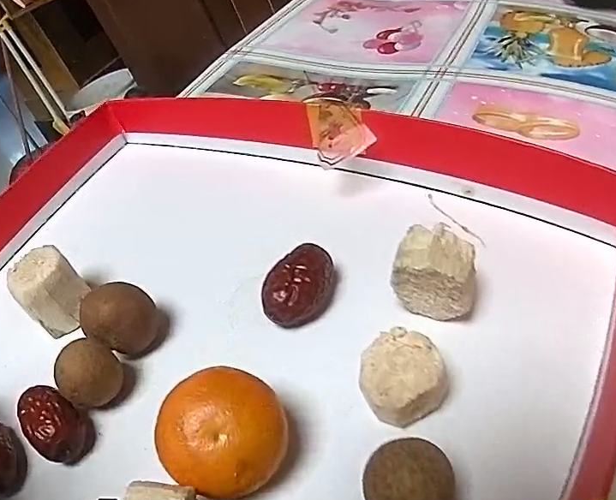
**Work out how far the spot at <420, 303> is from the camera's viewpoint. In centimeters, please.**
15.4 centimeters

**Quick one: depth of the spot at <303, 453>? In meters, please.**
0.131 meters

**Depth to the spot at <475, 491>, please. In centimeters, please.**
11.7 centimeters

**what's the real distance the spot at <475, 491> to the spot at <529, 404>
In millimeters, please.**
29 millimeters

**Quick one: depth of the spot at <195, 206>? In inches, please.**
8.8 inches

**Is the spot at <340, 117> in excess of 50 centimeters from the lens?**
no

